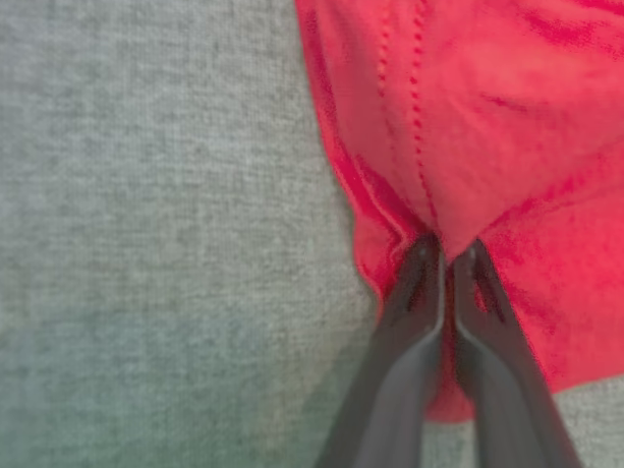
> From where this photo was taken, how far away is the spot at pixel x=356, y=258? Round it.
9 centimeters
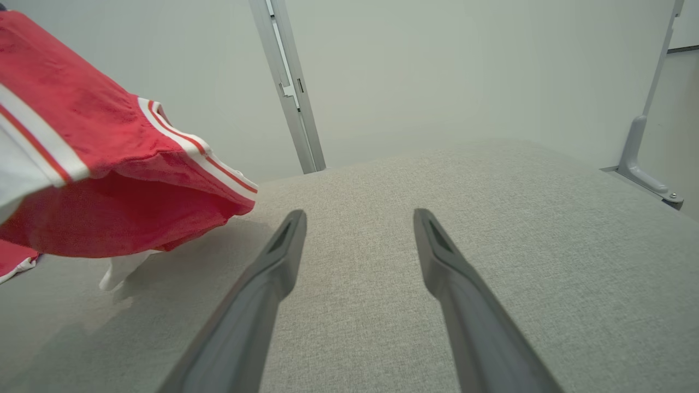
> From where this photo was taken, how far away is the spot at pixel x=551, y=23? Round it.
62 centimeters
